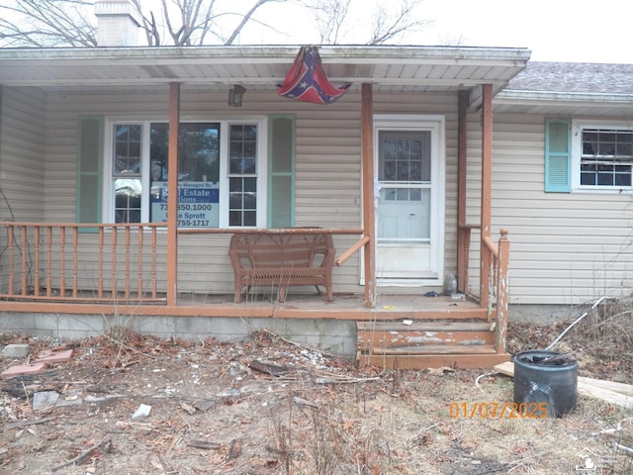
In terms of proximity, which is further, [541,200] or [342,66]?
[541,200]

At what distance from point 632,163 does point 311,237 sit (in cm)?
448

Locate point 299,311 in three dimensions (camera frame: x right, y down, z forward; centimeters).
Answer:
(-18, 77, 504)

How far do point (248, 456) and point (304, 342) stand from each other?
2.02m

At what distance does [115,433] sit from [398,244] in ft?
13.3

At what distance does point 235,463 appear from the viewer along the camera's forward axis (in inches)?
119

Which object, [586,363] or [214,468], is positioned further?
[586,363]

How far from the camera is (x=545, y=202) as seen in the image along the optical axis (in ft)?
21.0

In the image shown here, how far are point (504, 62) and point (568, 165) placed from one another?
2450mm

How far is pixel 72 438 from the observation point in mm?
3332

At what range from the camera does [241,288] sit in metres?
5.77

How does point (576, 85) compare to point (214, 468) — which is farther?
point (576, 85)

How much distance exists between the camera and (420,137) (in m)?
6.35

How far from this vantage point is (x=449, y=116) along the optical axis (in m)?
6.24

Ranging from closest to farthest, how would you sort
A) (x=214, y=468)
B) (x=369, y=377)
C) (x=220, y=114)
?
(x=214, y=468), (x=369, y=377), (x=220, y=114)

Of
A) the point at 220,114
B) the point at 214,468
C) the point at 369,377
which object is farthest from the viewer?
the point at 220,114

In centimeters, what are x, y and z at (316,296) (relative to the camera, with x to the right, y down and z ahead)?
(-1, 74, 607)

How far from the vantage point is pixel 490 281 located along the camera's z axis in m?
4.98

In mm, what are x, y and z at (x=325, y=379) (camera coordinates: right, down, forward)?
(84, 1276, 4328)

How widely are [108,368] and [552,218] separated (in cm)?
563

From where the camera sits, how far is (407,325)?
4.93 metres

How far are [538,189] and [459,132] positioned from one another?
1359 millimetres

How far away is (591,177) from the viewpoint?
6.48m
